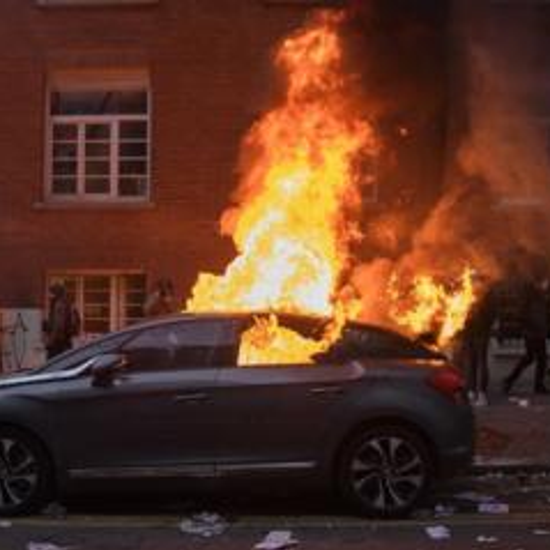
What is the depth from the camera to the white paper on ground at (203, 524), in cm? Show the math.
Edges: (177, 524), (228, 524)
Physical span across the line of sight ≈ 35.0 cm
Span in the image = 228 - 177 = 51 px
Focal length ≈ 1120 px
Distance = focal length * physical span / span in the image = 1120 * 35.0 / 51 = 768.6 cm
